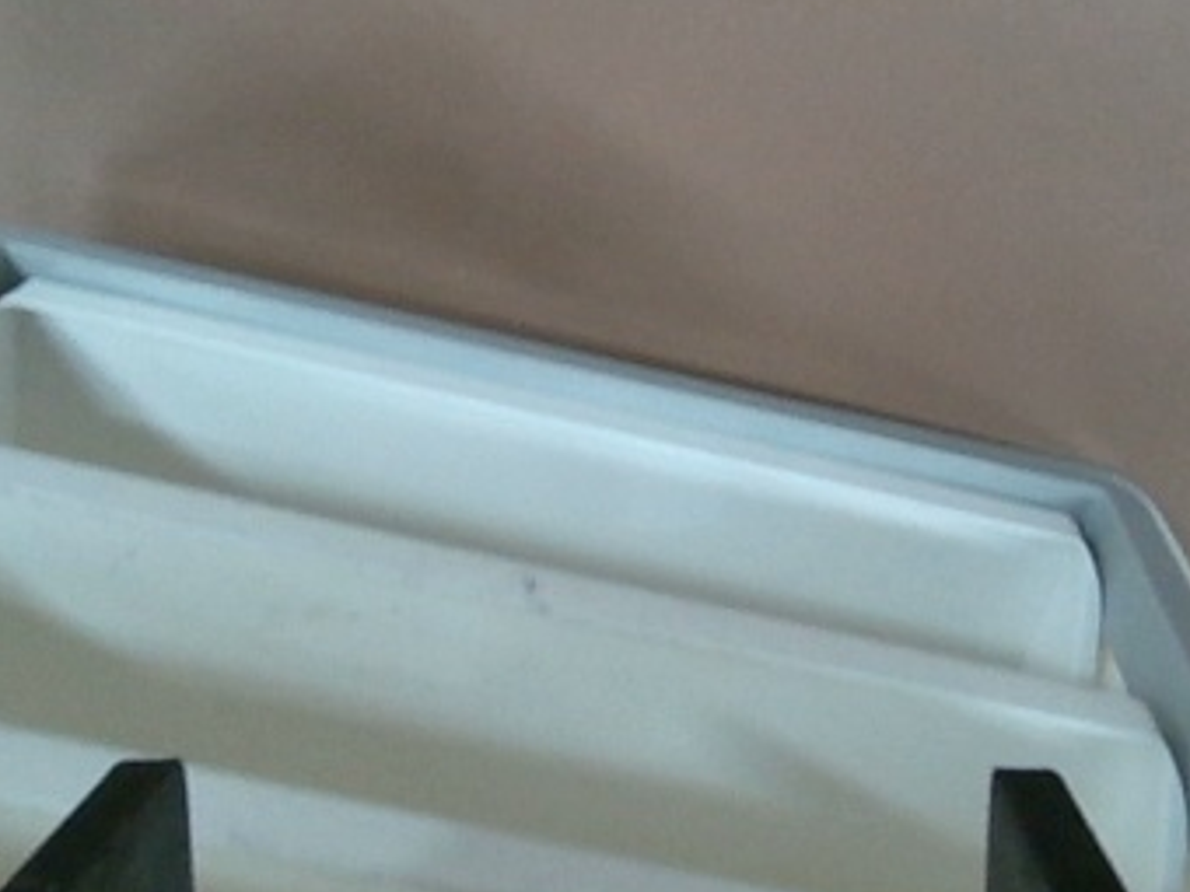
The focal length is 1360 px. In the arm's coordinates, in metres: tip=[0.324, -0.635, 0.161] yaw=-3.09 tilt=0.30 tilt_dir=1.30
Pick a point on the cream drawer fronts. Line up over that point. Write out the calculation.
Cream drawer fronts: pixel (495, 648)
Where the gripper would land: (699, 332)
Offset right in the picture ~ -0.030 m
Offset up in the picture ~ -0.027 m
Picture right, in the arm's axes = (cos(yaw), sin(yaw)) = (cos(-3.09), sin(-3.09)) = (-0.999, -0.052)
Picture up, in the arm's axes = (-sin(yaw), cos(yaw)) = (0.052, -0.999)
Move = offset right * picture right + offset up * picture up = -0.030 * (-0.999, -0.052) + (-0.027) * (0.052, -0.999) = (0.029, 0.029) m
Goal = tip + move = (0.324, -0.635) + (0.029, 0.029) = (0.353, -0.606) m
Distance to move = sqrt(0.029**2 + 0.029**2) = 0.041 m
Lined up to begin with (within 0.02 m)? 0.041 >= 0.02, so no
